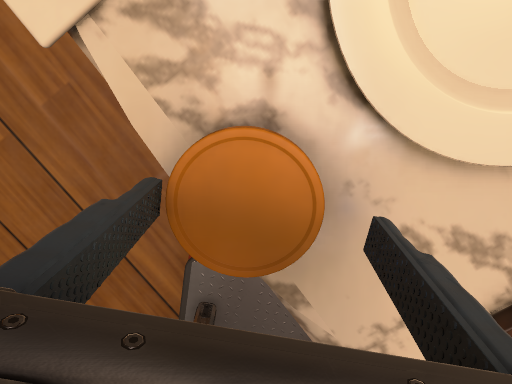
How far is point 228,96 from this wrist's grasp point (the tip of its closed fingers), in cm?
9.3

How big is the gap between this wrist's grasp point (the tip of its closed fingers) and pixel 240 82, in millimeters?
98

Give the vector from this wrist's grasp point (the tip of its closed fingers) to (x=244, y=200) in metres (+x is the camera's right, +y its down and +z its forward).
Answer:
(-0.012, -0.009, -0.009)

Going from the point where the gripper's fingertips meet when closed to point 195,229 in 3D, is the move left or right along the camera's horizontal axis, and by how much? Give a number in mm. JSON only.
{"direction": "left", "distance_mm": 42}

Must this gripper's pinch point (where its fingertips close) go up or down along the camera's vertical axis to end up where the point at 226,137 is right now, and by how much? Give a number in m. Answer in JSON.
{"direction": "up", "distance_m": 0.045}

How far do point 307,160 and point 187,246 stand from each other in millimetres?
90

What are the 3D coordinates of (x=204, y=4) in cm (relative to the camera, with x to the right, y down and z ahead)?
(-3.4, -12.5, 22.4)

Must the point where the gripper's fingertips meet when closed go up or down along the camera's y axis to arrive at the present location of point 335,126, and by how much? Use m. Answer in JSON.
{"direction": "up", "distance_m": 0.062}

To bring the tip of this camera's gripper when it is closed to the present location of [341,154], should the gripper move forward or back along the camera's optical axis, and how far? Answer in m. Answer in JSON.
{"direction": "forward", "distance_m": 0.044}

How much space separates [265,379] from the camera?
0.06 m

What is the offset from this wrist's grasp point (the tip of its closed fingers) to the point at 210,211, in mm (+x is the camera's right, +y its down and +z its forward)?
(-33, -3, -6)

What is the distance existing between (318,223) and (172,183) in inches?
3.49

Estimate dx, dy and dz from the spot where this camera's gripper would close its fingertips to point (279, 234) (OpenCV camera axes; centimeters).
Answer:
(0.9, 1.1, -0.3)

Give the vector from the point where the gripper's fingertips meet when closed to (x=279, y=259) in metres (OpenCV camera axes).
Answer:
(0.009, 0.028, 0.002)

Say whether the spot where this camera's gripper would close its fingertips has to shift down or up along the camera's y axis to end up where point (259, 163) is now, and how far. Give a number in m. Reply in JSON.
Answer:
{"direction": "up", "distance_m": 0.031}

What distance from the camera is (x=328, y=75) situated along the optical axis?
0.23 meters

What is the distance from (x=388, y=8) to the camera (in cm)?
20.8

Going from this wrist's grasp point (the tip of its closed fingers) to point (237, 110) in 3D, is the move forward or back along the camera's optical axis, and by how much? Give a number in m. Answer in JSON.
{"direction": "forward", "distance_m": 0.037}

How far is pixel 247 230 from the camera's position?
8.05 inches

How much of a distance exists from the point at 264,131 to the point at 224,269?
0.294 feet
